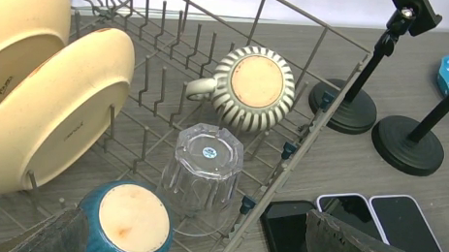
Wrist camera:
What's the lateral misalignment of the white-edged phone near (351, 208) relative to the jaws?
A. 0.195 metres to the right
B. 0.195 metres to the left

A

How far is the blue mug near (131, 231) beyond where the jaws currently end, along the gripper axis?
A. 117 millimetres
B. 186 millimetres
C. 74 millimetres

C

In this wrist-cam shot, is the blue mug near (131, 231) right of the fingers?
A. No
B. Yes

A

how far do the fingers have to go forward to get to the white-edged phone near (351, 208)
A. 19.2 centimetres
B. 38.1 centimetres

A

